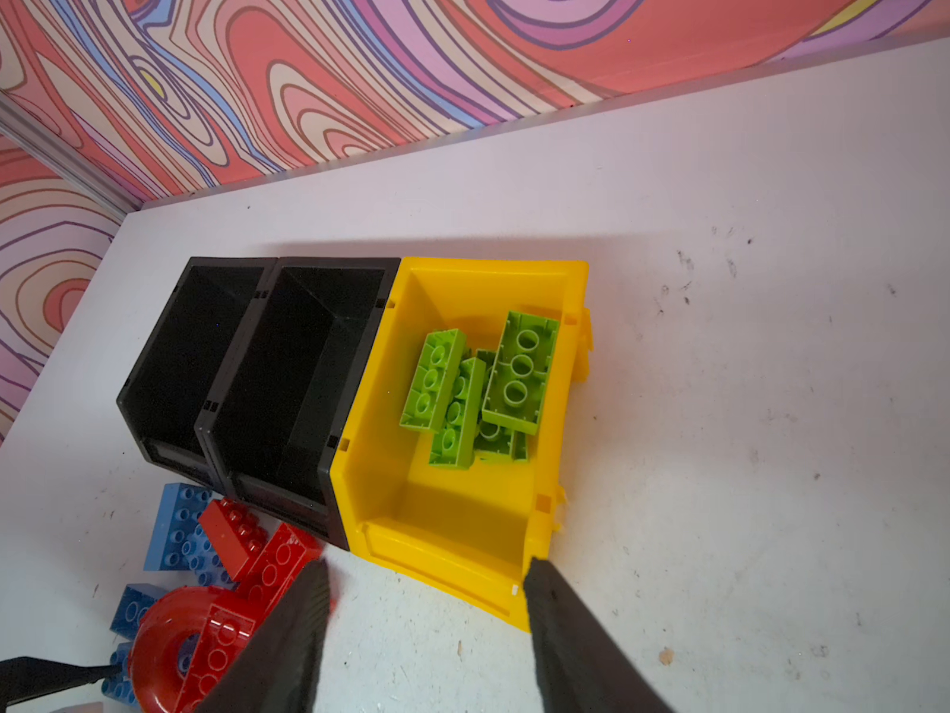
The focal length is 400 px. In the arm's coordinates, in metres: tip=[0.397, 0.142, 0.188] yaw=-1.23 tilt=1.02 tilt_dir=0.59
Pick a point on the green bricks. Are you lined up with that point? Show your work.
Green bricks: pixel (519, 370)
Going straight down, the gripper lands at: (539, 594)
Offset right in the picture ≈ 0.008 m (measured parallel to the ground, though from here the point appears left of the landing spot)
Offset up in the picture ≈ 0.111 m
Picture right, in the arm's axes = (cos(yaw), sin(yaw)) = (cos(-1.23), sin(-1.23)) = (0.334, -0.942)
Picture up, in the arm's axes = (-sin(yaw), cos(yaw)) = (0.942, 0.334)
Move = offset right · picture right + offset up · picture up = 0.008 · (0.334, -0.942) + 0.111 · (0.942, 0.334) = (0.107, 0.030) m
Target = tip + move = (0.397, 0.142) + (0.107, 0.030) = (0.504, 0.172) m
Distance to move = √(0.107² + 0.030²) = 0.111 m
Lined up (within 0.02 m)? 0.111 ≥ 0.02, so no
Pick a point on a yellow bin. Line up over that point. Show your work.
Yellow bin: pixel (461, 511)
Going straight down, the gripper lands at: (539, 594)
Offset right in the picture ≈ -0.047 m
Offset up in the picture ≈ 0.045 m
Picture right, in the arm's axes = (cos(yaw), sin(yaw)) = (cos(-1.23), sin(-1.23)) = (0.334, -0.942)
Picture up, in the arm's axes = (-sin(yaw), cos(yaw)) = (0.942, 0.334)
Move = offset right · picture right + offset up · picture up = -0.047 · (0.334, -0.942) + 0.045 · (0.942, 0.334) = (0.027, 0.059) m
Target = tip + move = (0.397, 0.142) + (0.027, 0.059) = (0.424, 0.201) m
Distance to move = √(0.027² + 0.059²) = 0.065 m
Already lined up (within 0.02 m)? 0.065 ≥ 0.02, so no
